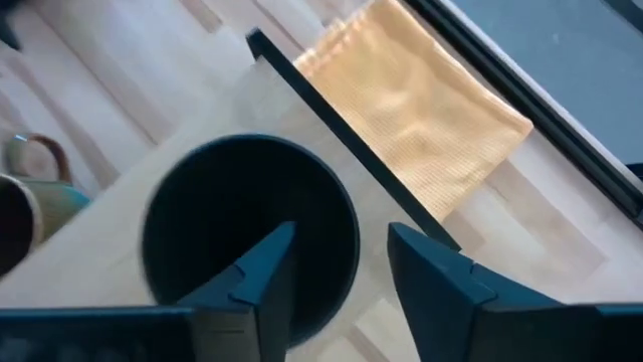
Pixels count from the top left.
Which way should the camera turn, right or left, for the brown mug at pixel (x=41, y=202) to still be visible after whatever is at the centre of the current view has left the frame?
left

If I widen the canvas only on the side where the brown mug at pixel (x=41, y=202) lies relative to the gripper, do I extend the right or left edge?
left

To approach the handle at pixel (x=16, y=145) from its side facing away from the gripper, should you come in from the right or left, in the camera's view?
left

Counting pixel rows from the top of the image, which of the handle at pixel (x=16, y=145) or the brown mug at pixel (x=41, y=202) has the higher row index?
the brown mug

